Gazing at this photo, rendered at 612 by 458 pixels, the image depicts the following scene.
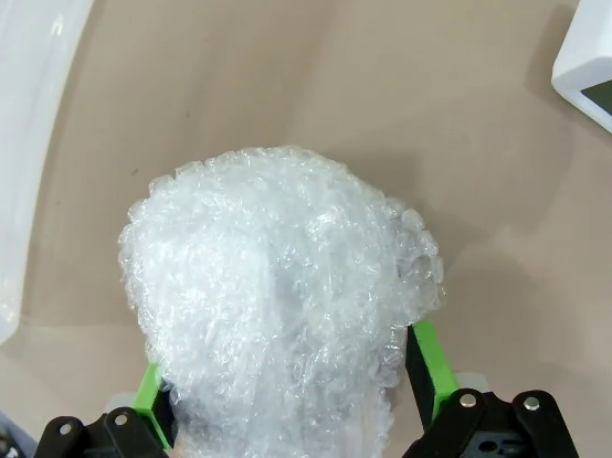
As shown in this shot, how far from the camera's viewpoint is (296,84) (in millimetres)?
166

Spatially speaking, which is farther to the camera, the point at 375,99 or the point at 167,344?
the point at 375,99

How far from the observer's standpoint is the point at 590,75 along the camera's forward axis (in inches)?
4.24

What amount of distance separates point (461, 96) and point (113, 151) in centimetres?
16.8

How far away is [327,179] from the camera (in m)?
0.112

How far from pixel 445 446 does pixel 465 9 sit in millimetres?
163

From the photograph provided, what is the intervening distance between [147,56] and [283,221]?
5.19 inches

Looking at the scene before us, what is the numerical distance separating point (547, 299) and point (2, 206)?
31.6 centimetres

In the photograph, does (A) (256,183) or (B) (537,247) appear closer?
(A) (256,183)

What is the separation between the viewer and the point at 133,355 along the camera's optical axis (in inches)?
8.15

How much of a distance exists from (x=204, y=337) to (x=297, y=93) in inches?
4.32

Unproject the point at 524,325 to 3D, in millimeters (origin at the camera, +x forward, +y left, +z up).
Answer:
(163, -101, -44)

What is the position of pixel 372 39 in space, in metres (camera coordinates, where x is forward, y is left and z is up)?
(0.156, -0.029, 0.080)

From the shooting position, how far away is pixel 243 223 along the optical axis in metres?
0.103

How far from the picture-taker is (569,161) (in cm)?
14.8

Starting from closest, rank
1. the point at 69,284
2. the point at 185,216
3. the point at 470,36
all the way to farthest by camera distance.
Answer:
1. the point at 185,216
2. the point at 470,36
3. the point at 69,284

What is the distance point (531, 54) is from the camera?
0.471 ft

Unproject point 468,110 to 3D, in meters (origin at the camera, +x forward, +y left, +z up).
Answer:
(0.154, -0.068, 0.049)

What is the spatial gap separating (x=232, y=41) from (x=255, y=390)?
0.146m

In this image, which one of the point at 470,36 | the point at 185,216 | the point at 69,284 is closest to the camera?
the point at 185,216

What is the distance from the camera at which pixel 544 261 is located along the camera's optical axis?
0.157m

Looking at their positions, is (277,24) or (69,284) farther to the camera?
(69,284)

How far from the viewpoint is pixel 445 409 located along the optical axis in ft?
0.295
